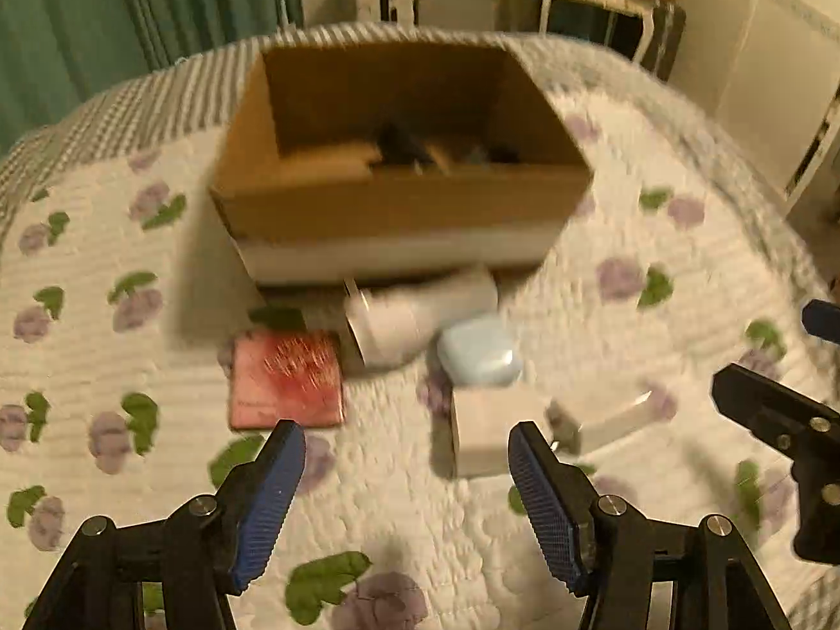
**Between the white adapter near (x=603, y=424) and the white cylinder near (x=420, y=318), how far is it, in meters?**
0.127 meters.

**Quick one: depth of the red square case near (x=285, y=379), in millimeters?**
239 millimeters.

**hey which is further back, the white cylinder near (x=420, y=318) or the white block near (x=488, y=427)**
The white cylinder.

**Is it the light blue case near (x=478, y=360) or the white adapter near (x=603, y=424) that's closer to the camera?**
The white adapter.

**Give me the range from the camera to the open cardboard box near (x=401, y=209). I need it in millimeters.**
208 millimeters.

